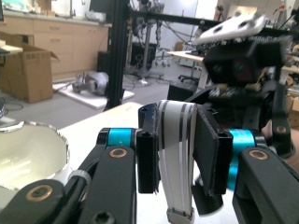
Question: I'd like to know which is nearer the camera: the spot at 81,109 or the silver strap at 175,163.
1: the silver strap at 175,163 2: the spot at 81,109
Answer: 1: the silver strap at 175,163

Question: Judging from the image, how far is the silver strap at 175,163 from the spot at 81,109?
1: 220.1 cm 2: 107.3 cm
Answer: 1: 220.1 cm

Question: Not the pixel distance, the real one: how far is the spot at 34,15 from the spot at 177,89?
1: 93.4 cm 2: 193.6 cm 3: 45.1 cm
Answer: 2: 193.6 cm

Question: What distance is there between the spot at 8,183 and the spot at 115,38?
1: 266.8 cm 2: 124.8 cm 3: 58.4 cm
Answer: 2: 124.8 cm

